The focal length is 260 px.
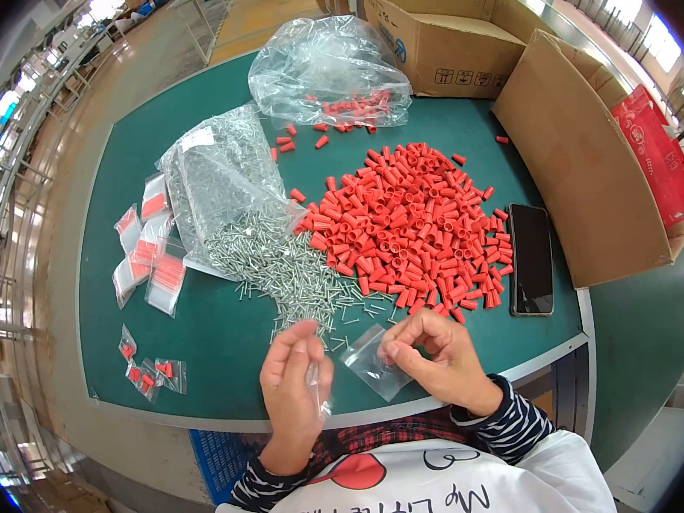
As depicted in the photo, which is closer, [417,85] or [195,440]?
[417,85]

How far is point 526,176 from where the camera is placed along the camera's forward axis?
35.0cm

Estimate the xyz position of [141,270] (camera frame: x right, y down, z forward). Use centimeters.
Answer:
(-33.6, 2.2, 34.6)

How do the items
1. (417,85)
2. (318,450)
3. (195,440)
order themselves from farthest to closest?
(195,440) > (417,85) > (318,450)

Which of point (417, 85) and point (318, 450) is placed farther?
point (417, 85)

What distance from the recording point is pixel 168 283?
0.34 metres

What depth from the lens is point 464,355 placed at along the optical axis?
203 mm

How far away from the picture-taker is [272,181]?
13.33 inches

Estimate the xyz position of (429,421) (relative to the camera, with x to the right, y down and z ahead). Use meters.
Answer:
(0.129, 0.238, 0.312)

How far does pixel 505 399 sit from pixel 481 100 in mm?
500

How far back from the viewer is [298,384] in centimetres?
22.3

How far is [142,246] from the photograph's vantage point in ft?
1.13

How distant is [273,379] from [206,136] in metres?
0.33

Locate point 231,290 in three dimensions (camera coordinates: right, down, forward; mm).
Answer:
(-153, 46, 340)

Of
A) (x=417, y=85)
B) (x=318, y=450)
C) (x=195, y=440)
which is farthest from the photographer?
(x=195, y=440)

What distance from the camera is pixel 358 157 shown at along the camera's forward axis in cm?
37.9

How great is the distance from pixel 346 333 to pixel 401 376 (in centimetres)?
9.7

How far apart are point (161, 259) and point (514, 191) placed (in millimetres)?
575

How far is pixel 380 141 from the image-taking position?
385mm

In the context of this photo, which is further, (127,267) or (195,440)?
(195,440)

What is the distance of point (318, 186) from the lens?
371 millimetres

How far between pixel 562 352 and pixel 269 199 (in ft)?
1.59

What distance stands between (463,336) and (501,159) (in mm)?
322
